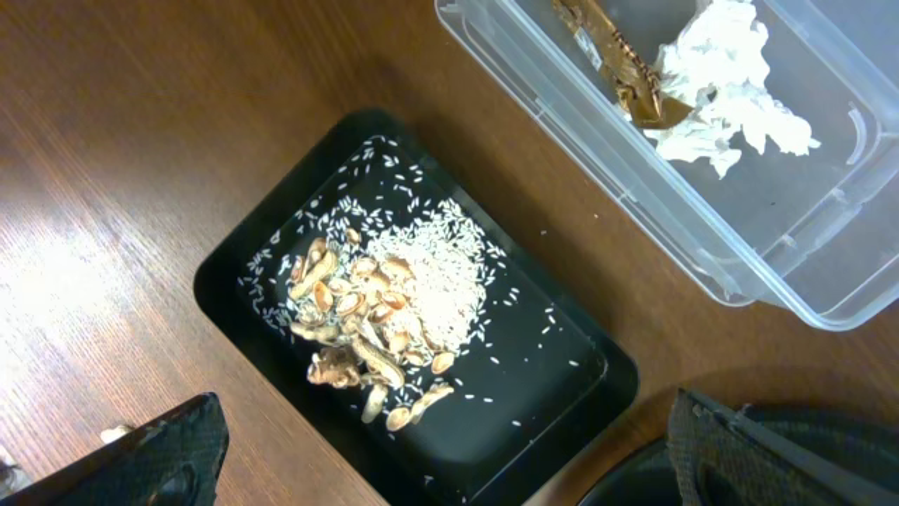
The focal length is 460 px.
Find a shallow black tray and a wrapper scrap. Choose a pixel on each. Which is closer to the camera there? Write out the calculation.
Shallow black tray: at (563, 380), depth: about 33.8 cm
Wrapper scrap: at (617, 70), depth: about 30.0 cm
Compare the depths: 30.0 < 33.8
Closer: wrapper scrap
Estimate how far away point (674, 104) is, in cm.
29.7
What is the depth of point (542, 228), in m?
0.339
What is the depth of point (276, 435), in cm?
35.4
